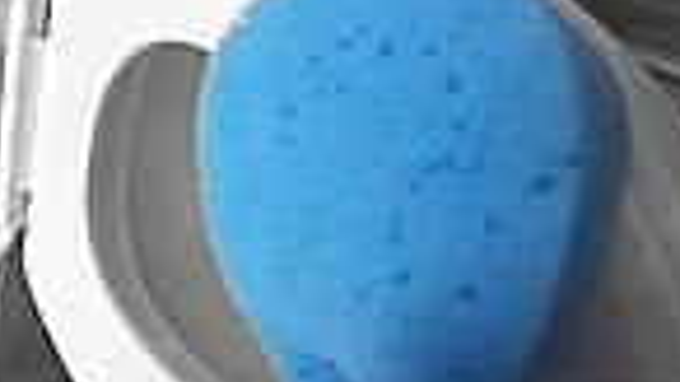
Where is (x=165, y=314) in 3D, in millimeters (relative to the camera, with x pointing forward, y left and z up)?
(338, 146, -104)

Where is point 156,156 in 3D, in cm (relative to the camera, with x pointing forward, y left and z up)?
(37.6, 16.9, 3.2)

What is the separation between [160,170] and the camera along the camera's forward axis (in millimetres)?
386

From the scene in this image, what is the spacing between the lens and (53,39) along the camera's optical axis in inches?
11.88

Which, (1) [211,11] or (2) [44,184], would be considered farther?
(2) [44,184]

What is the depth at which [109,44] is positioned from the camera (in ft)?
0.905

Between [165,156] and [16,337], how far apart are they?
0.657 m

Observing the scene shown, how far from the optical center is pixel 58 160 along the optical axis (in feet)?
1.042

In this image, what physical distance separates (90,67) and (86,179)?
8.5 cm

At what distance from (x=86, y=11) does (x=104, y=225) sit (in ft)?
0.541

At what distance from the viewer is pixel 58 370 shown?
85.7cm

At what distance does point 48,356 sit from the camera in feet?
2.742

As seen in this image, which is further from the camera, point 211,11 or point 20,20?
point 20,20

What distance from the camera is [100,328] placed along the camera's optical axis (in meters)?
0.307

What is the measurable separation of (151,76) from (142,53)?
0.146ft

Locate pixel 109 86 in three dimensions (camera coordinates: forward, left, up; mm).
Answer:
(289, 162, 74)

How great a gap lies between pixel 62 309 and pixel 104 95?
7.01 inches

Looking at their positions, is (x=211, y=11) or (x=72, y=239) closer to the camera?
(x=211, y=11)

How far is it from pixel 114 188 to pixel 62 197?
42mm

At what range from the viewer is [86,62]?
0.290 metres

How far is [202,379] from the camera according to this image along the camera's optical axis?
28.4 cm
